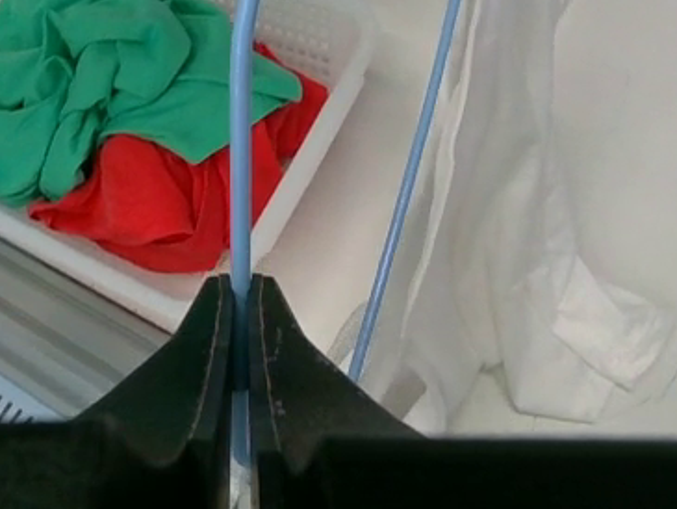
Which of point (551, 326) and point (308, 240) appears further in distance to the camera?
point (308, 240)

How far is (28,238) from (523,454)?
0.487 metres

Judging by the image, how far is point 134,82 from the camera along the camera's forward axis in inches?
18.35

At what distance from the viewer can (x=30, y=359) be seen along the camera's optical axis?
54.2 centimetres

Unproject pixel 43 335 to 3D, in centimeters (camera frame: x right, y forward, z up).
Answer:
(-23.1, 54.8, -6.4)

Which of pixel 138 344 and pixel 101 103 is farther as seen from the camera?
pixel 138 344

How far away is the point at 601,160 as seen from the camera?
558mm

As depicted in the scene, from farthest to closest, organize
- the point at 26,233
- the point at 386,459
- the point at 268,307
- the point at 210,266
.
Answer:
the point at 210,266 > the point at 26,233 > the point at 268,307 > the point at 386,459

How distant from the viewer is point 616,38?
0.598 metres

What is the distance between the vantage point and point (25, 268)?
57.2 cm

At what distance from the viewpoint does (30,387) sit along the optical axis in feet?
1.752

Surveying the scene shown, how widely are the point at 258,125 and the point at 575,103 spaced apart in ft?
0.827

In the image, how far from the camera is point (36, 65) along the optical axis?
19.32 inches

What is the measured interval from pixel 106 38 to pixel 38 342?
24.2cm

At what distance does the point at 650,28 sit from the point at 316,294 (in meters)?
0.341

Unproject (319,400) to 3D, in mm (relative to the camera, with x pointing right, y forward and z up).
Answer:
(-2, 83, -16)

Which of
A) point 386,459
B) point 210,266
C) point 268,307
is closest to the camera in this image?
point 386,459

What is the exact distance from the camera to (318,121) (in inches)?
18.71

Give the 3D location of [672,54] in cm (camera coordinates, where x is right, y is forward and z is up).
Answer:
(25.8, 58.6, 15.6)

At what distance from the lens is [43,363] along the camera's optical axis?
54.0cm

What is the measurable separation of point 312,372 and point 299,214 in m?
0.480

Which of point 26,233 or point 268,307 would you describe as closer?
point 268,307

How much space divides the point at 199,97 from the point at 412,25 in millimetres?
231
